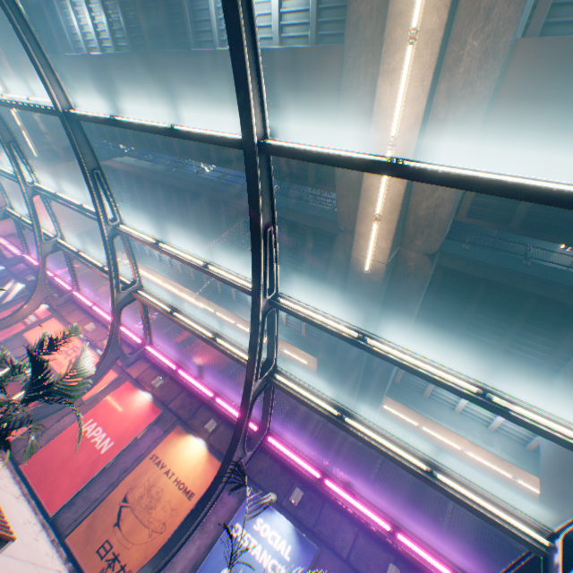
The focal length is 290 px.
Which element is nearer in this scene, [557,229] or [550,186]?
[550,186]

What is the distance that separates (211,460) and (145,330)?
6414 millimetres

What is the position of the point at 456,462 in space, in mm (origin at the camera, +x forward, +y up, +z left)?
(19422, -11926, -11501)

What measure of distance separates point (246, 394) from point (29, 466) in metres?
9.22

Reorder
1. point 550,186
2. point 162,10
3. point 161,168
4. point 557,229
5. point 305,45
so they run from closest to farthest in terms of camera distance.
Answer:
point 550,186 → point 557,229 → point 305,45 → point 162,10 → point 161,168

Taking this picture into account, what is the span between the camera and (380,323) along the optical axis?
13773 millimetres

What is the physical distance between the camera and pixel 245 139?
4.87m

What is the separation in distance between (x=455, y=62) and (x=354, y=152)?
6.13m

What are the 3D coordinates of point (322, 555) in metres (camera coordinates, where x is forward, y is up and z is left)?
(8.59, -8.06, -1.09)

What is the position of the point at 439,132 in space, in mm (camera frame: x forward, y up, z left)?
(8516, 4564, -4537)

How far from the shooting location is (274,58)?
11.0 meters

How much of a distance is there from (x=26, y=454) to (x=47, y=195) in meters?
12.0

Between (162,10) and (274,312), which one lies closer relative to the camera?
(274,312)

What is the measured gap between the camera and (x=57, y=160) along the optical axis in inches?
1067

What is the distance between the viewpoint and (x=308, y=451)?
428 inches

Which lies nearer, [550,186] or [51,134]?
[550,186]

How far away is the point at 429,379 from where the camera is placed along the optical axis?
5473 mm

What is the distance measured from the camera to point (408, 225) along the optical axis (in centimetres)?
1110

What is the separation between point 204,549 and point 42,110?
47.1ft

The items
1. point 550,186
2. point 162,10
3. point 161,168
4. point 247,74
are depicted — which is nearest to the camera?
point 550,186

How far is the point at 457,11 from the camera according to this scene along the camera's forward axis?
23.1 ft

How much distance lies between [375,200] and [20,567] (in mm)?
13550

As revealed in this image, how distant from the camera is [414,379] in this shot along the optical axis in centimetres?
1759
